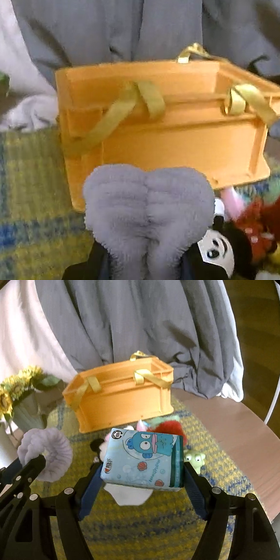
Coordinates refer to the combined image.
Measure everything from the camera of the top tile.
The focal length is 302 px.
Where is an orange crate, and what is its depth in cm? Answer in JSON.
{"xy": [168, 125], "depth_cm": 32.8}
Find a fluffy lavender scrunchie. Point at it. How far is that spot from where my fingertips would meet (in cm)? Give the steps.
Where the fingertips would meet: pixel (144, 242), depth ≈ 13.1 cm
Fluffy lavender scrunchie: pixel (147, 218), depth ≈ 11.2 cm
Forward = object depth − fingertip depth = 11.2 − 13.1 = -1.9 cm
Right of the fingertips ≈ 0.1 cm
Down from the fingertips ≈ -1.4 cm
Distance = √(forward² + right² + down²) = √((-1.9)² + 0.1² + (-1.4)²) = 2.4 cm
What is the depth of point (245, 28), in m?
0.523
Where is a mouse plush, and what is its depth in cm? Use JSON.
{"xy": [226, 247], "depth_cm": 26.4}
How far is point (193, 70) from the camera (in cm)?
49.2
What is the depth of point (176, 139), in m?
0.355
